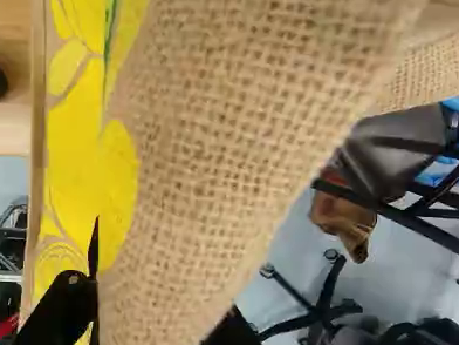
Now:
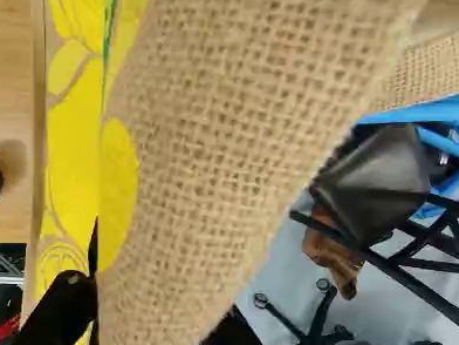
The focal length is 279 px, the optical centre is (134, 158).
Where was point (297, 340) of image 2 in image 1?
[306, 312]
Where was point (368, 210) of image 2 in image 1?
[383, 160]
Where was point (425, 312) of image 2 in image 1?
[436, 285]
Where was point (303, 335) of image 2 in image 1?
[312, 306]
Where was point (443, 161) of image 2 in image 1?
[454, 124]
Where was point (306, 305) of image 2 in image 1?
[313, 276]
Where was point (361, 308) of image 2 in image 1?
[370, 280]
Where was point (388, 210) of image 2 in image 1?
[403, 161]
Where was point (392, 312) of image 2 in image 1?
[401, 286]
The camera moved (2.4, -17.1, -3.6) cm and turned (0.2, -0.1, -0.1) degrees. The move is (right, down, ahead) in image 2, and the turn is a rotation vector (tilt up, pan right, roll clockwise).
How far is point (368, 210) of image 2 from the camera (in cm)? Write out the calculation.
Match in image 1: (383, 160)
Lens distortion: small
With the camera's turn undone = (383, 160) rotated by (-0.2, 0.1, 0.1) degrees = (384, 161)
Shift in y = 161 - 210 = -49 px
Pixels from centre = 161 - 158 = 3 px
Depth = (focal length * move down - pixels from centre * move ahead) / shift = (279 * (-17.1) - 3 * (-3.6)) / (-49) = (-4770.9 - (-10.8)) / (-49) = -4760.1 / (-49) = 97.1 cm
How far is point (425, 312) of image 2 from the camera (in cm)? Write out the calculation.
Match in image 1: (436, 285)
Lens distortion: too large to triangulate
Depth by eye: about 175.2 cm
